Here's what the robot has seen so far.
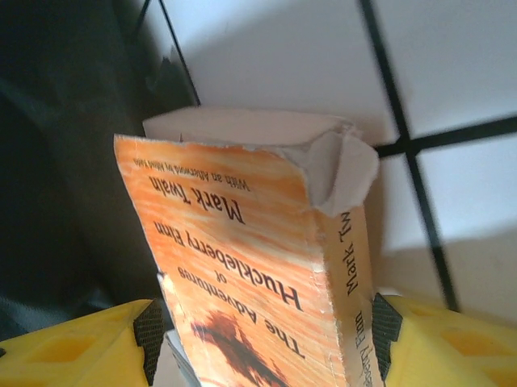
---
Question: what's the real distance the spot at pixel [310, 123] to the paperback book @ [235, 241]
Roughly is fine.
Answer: 43 mm

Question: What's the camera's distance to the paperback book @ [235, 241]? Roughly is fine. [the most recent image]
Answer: 101 mm

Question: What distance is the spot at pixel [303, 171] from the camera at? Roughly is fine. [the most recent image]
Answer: 71 mm

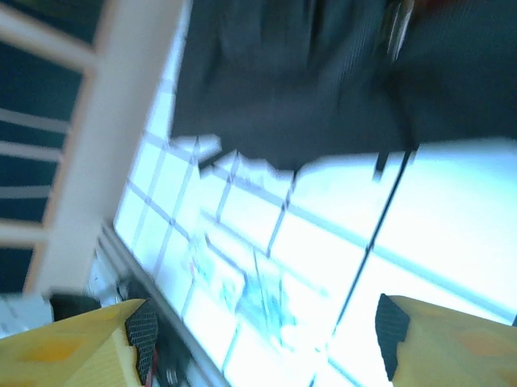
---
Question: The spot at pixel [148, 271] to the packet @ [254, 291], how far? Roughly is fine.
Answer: 244 mm

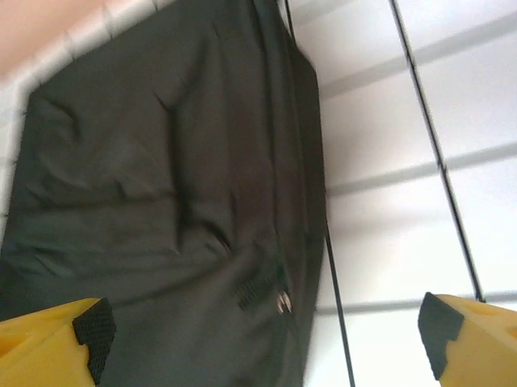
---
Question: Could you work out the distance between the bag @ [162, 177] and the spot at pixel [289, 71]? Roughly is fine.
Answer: 127 mm

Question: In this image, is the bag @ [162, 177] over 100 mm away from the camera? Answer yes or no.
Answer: yes

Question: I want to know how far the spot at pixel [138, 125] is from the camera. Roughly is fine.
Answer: 273 mm

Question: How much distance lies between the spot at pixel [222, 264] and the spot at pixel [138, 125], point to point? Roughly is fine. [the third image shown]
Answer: 142 mm

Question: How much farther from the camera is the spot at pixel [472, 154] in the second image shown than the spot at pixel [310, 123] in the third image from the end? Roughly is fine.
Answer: 129 mm

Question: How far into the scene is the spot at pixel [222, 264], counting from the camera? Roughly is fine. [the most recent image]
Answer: 228 mm

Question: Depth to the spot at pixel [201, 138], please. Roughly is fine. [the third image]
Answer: 249 mm

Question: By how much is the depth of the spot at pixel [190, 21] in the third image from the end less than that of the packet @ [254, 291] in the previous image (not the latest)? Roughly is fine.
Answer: 202 mm

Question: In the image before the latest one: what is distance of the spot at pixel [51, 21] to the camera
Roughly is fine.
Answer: 523 mm

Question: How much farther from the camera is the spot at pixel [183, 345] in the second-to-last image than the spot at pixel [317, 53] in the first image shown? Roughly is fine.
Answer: 313 mm

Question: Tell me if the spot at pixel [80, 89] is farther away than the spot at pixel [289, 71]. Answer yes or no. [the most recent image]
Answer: yes

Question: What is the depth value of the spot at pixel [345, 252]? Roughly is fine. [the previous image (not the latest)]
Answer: 268 mm

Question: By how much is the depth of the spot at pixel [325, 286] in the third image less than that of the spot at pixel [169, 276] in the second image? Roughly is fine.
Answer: 190 mm

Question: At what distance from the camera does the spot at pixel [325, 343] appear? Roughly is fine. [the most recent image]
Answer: 262 mm

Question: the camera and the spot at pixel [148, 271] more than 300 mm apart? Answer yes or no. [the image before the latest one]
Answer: yes

